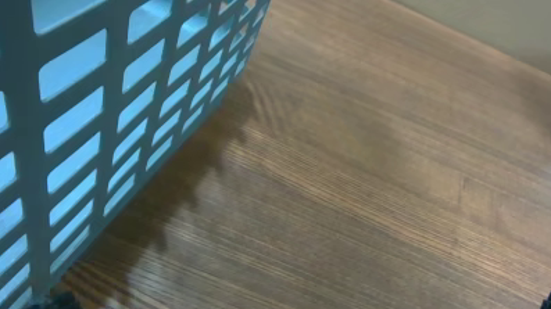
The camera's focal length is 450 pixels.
Out of the surface at 163,74 and the surface at 303,193, closest to the camera is the surface at 163,74.
Of the surface at 149,157 and the surface at 411,114, the more remote from the camera is the surface at 411,114.
Seen from the camera, the surface at 34,38 lies at a depth of 4.3 inches.
The distance from the camera to the surface at 164,143 is 10.6 inches.
Taking depth into account, the surface at 411,114 and the surface at 24,22 are 15.3 inches apart.
The 3D distance between the surface at 149,157 and the surface at 34,38 comes to 5.9 inches.
The distance of the surface at 303,193 from the surface at 163,74 is about 6.8 inches.
